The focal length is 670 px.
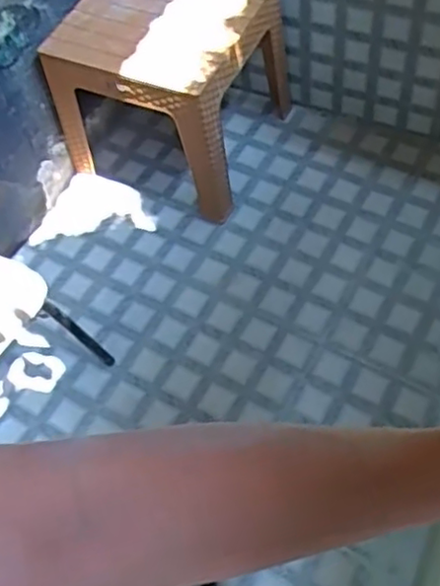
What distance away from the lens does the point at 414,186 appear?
184.1 centimetres

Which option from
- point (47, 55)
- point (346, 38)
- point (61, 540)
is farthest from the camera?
point (346, 38)

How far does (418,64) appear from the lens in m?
1.731

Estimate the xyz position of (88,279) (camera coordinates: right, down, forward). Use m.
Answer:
(-0.351, -0.037, 1.798)

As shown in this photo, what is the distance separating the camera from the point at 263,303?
5.679 feet

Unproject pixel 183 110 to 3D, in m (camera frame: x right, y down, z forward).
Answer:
(-0.088, -0.433, 1.571)

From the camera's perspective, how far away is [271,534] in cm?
32.1

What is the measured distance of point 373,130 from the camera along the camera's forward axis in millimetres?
1992

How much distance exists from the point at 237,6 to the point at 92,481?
157.7 cm

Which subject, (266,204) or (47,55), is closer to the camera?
(47,55)

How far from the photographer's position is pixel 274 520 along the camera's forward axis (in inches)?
12.58

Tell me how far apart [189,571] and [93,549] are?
0.052m

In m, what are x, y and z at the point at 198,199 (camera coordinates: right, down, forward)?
(-0.059, -0.264, 1.876)

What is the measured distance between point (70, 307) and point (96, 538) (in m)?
1.525

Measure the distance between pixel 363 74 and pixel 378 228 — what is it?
44.2cm

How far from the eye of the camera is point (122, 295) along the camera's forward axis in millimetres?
1769

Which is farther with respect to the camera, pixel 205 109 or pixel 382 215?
pixel 382 215

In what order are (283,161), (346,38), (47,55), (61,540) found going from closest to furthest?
(61,540) → (47,55) → (346,38) → (283,161)

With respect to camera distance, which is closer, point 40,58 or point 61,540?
point 61,540

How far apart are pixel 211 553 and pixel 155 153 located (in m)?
1.776

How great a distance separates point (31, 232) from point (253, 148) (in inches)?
26.98

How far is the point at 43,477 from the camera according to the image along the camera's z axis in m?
0.287

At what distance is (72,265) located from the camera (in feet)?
5.983
